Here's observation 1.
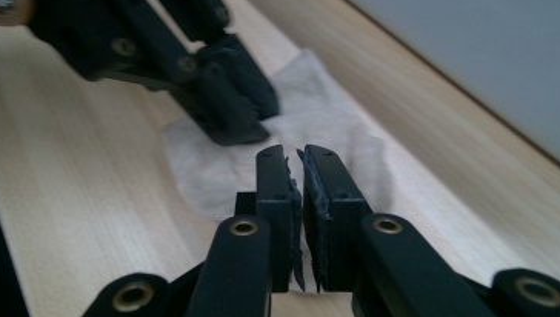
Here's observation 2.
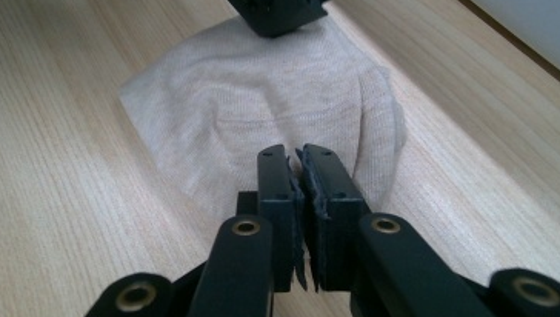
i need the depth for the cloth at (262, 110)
3.8 in.

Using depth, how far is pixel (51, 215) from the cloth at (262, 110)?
3.6 in.

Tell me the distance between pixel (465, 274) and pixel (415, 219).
0.9 in.

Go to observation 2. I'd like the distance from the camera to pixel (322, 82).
3.7 in.

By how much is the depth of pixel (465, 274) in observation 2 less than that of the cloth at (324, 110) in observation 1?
1.7 in.

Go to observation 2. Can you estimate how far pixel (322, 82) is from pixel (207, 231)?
2.6 in.

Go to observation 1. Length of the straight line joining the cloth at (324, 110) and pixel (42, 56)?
7.0 in.

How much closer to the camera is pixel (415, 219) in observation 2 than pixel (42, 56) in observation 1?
3.1 in.

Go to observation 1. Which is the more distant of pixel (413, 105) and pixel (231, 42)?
Pixel (413, 105).

